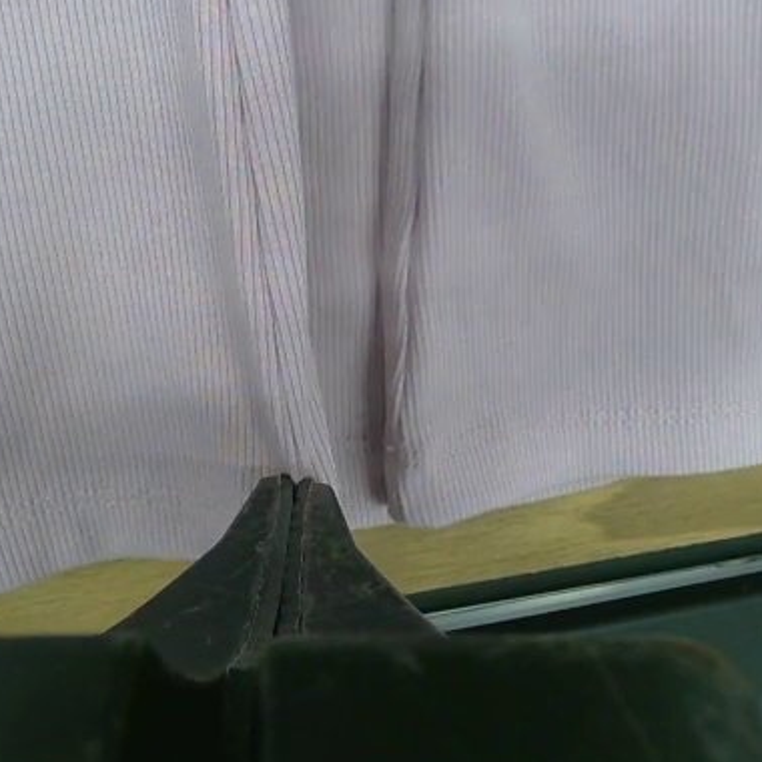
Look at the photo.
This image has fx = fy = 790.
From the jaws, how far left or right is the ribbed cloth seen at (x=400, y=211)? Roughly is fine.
Roughly 2cm to the right for the ribbed cloth seen at (x=400, y=211).

